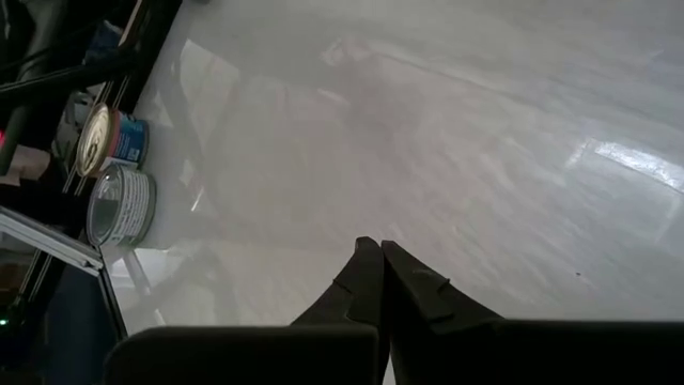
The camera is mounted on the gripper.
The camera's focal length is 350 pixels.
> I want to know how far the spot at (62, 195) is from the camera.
45.8 cm
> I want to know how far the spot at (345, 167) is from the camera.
21.3 cm
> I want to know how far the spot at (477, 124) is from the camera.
16.8 cm
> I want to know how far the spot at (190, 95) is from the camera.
35.9 cm
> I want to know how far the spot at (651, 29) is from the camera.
13.3 cm
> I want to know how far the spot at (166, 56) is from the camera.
42.0 cm
